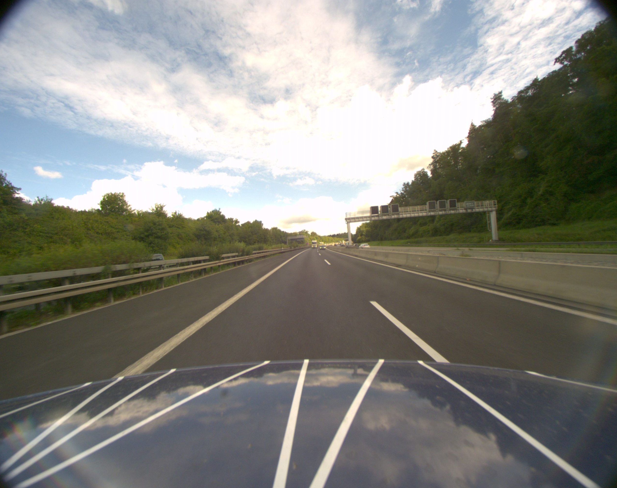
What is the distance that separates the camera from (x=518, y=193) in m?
49.8

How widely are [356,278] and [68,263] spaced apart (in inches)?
402

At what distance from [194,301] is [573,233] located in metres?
47.6

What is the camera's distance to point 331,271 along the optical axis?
13.5m

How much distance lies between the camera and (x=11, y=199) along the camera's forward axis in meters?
25.7

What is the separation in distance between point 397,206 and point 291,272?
112 feet

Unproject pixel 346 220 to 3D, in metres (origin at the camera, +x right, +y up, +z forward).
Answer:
(7.36, 4.46, 42.89)

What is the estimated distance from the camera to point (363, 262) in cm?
1962

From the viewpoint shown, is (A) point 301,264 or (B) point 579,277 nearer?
(B) point 579,277

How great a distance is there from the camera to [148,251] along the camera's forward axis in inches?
375

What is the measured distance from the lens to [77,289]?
6.90 metres

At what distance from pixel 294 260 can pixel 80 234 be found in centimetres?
2934

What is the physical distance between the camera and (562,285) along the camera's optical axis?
5567mm

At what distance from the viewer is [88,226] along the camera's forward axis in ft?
108

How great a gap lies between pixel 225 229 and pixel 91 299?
70.4 metres

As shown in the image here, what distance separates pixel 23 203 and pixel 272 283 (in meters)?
38.5

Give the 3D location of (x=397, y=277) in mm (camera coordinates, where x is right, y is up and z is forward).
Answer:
(4209, -1596, 10441)

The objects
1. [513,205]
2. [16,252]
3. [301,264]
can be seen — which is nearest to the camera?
[301,264]

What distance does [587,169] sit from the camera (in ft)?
136

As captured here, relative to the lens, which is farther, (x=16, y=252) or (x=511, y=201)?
(x=511, y=201)

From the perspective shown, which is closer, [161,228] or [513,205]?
[161,228]

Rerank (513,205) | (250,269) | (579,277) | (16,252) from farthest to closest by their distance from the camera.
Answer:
1. (513,205)
2. (16,252)
3. (250,269)
4. (579,277)

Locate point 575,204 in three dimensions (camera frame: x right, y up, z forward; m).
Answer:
(46.35, 6.79, 38.90)
